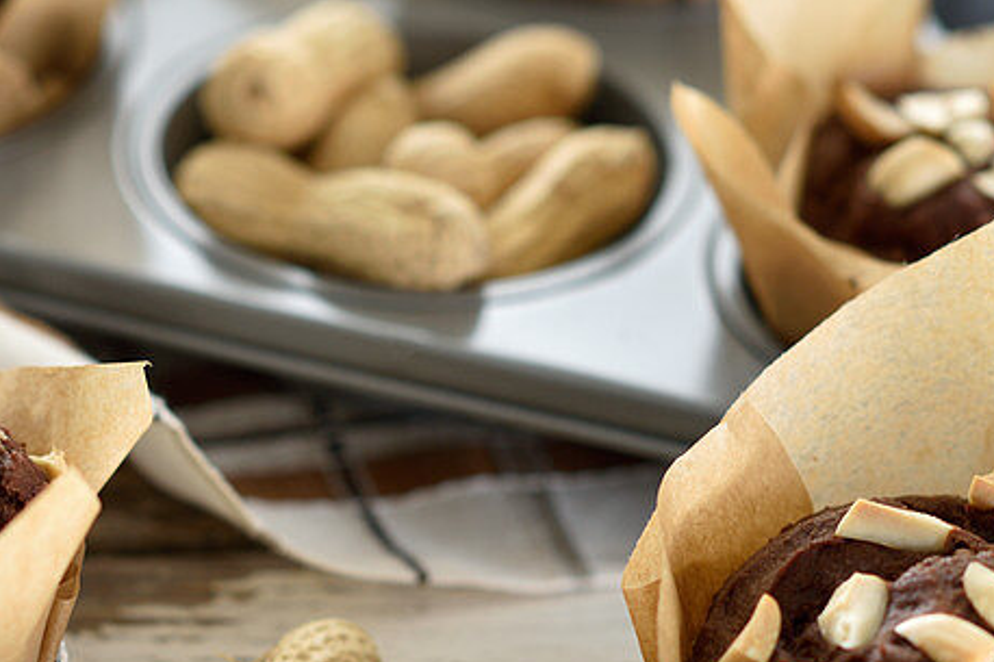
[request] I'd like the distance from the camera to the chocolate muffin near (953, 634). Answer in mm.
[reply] 379 mm.
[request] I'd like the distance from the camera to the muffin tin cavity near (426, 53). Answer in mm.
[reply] 546 mm.
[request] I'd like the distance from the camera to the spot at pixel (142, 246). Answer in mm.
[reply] 495 mm.
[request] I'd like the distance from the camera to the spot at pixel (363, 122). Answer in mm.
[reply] 516 mm.
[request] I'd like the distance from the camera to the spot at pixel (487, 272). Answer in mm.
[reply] 489 mm.
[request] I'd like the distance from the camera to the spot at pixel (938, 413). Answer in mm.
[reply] 424 mm.
